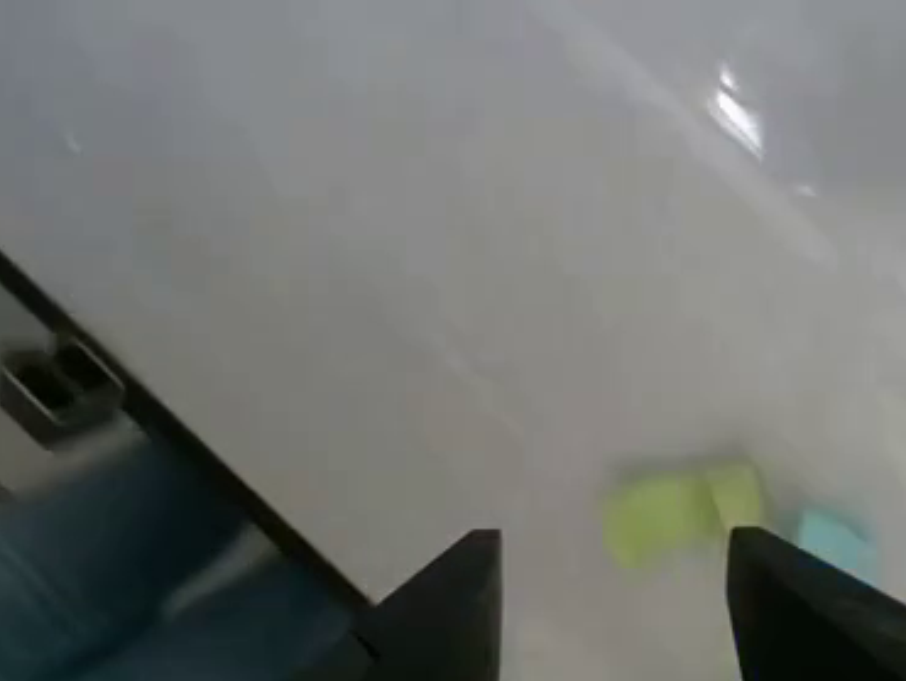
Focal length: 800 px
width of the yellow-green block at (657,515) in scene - 3 centimeters
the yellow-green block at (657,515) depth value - 33 centimeters
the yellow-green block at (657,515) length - 5 centimeters
